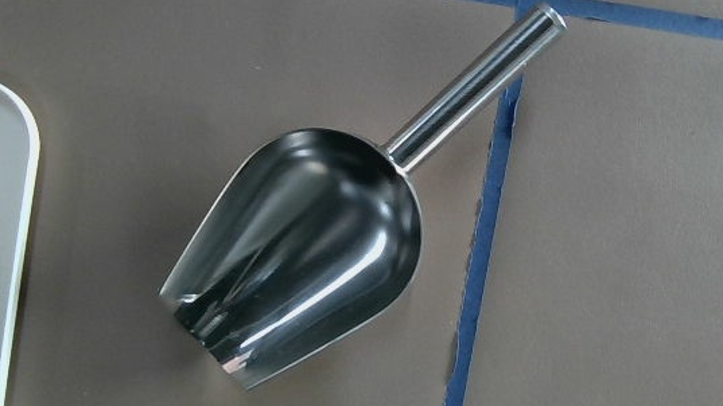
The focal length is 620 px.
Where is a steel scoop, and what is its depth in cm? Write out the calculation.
Pixel: (306, 245)
Edges: (196, 338), (561, 19)
Size in pixels = √((561 - 196)² + (338 - 19)²) = 485 px
True size ≈ 23.6 cm
Distance from the camera = focal length × true size / size in pixels = 620 × 23.6 / 485 = 30.2 cm
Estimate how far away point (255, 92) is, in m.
0.330
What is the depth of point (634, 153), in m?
0.322
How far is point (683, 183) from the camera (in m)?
0.322
